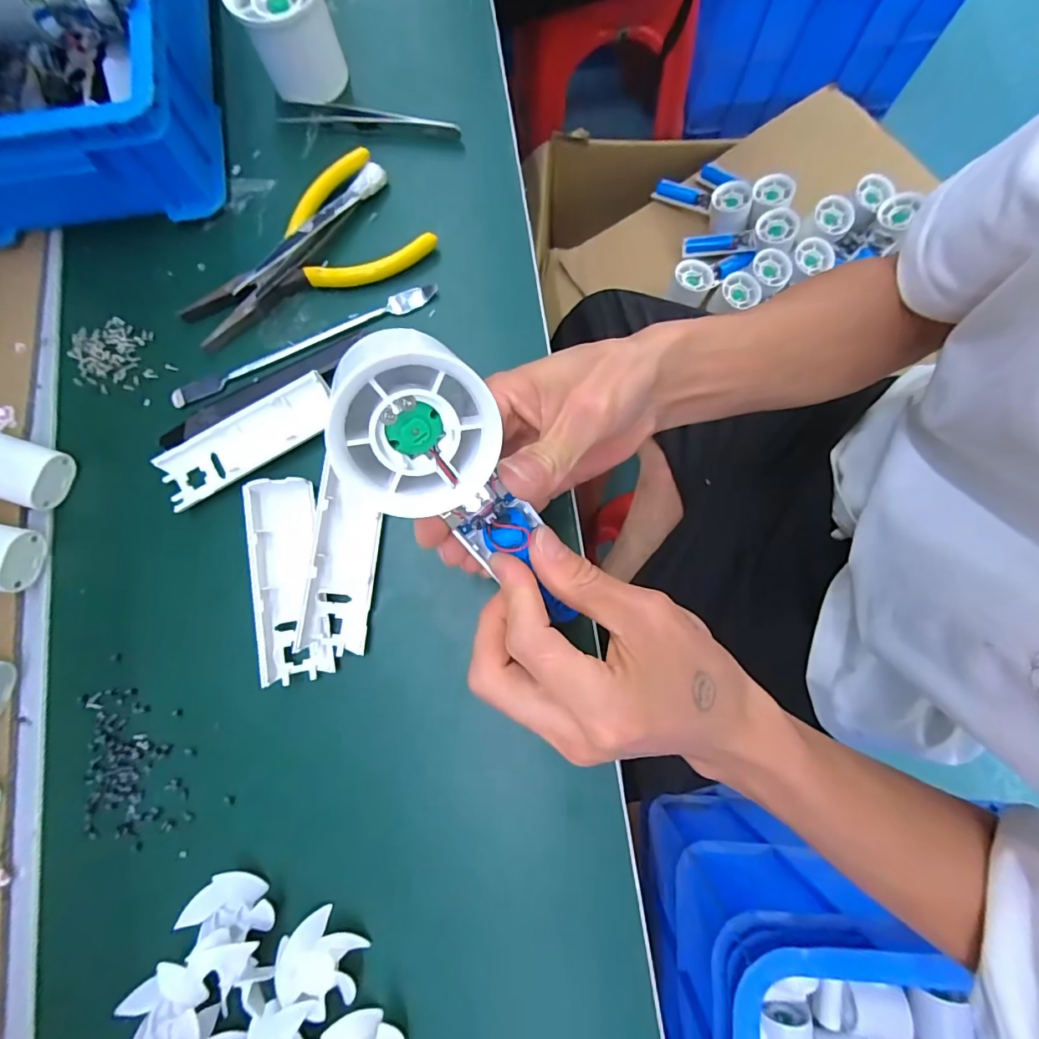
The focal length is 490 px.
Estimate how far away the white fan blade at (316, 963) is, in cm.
22.9
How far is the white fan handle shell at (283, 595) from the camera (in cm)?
25.5
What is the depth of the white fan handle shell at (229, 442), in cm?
27.5
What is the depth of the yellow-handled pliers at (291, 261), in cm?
29.5
